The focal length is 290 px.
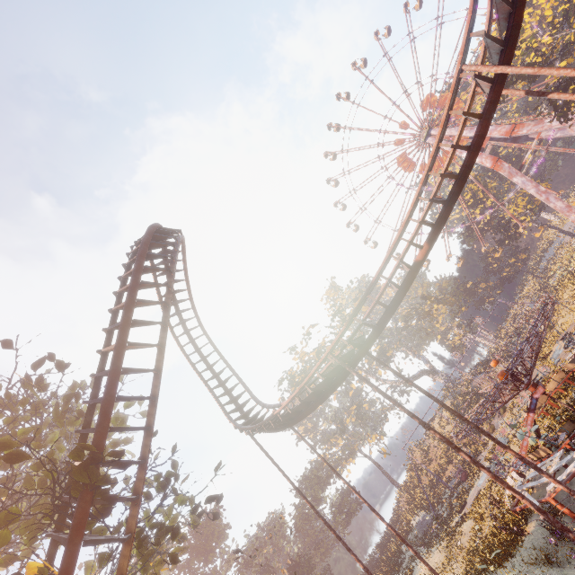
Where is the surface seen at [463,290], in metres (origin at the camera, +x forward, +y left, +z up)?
(78.25, -47.81, -0.86)

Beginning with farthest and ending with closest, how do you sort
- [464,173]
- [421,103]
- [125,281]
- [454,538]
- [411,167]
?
[411,167], [421,103], [454,538], [125,281], [464,173]

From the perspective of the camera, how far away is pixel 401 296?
1112 cm

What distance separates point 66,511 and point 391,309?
12330mm

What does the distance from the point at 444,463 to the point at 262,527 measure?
46.8 metres

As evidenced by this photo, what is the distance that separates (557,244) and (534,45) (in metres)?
45.0

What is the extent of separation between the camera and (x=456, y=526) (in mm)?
21969

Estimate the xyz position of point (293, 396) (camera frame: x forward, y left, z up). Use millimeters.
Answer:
(12750, -259, -4841)

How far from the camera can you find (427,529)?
31.5 meters

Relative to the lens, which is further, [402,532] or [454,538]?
[402,532]

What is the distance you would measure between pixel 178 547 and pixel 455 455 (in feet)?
122

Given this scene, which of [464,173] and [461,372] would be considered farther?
[461,372]

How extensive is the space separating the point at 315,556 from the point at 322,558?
1.45 meters

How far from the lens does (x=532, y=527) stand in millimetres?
11602

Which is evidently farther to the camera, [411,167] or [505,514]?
[411,167]

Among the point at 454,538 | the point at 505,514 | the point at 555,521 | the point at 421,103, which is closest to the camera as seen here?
the point at 555,521

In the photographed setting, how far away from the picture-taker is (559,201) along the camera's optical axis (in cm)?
3716

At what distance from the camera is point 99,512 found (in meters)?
8.23

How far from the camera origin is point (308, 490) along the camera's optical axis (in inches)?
2394

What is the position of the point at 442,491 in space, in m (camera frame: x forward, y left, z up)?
(33.34, -17.97, -23.71)

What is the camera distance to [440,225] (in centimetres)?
1056

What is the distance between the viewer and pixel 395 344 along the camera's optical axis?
163ft

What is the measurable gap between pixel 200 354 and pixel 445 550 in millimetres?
21696
